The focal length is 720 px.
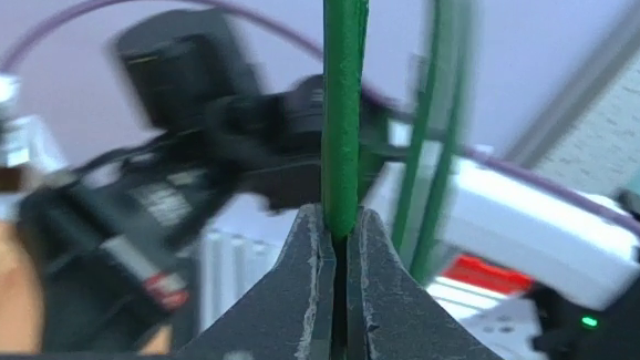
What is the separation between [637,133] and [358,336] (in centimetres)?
309.2

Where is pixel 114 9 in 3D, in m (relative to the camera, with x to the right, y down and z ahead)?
(-0.194, -0.162, 0.679)

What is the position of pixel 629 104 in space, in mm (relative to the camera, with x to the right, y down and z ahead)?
(1222, -297, 2775)

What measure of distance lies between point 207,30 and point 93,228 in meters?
0.123

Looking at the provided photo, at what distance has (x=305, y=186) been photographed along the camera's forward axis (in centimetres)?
41.4

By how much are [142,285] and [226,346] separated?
0.308 m

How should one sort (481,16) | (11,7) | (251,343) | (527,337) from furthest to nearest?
(481,16) → (11,7) → (527,337) → (251,343)

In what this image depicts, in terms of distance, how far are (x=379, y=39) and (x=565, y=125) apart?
0.255m

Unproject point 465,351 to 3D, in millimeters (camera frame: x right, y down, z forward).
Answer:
(16, 19, 79)

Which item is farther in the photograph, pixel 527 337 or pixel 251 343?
pixel 527 337

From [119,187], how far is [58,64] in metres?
0.361

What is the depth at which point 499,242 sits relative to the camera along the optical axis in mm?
447

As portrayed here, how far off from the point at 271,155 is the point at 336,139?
0.298 m

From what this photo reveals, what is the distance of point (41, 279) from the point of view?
0.376 metres

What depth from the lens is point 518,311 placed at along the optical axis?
534 mm

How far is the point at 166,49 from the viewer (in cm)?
38.7

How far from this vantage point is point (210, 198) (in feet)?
1.409

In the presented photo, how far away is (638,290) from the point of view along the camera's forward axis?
44.5 centimetres

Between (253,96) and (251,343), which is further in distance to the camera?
(253,96)

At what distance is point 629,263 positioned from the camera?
0.447 m

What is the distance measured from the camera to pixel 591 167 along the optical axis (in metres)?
2.969

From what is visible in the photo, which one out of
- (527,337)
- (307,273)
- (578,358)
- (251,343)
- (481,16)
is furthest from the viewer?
(481,16)

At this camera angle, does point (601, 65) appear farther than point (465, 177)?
Yes
